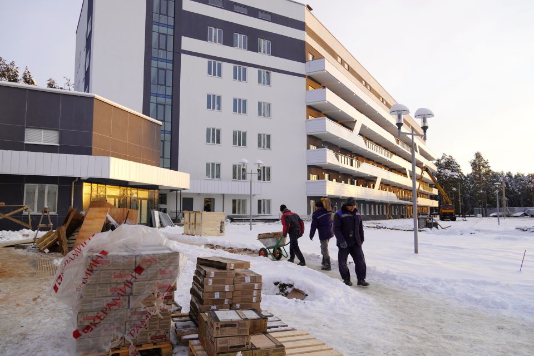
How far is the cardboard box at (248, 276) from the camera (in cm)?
523.0
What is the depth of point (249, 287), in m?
5.223
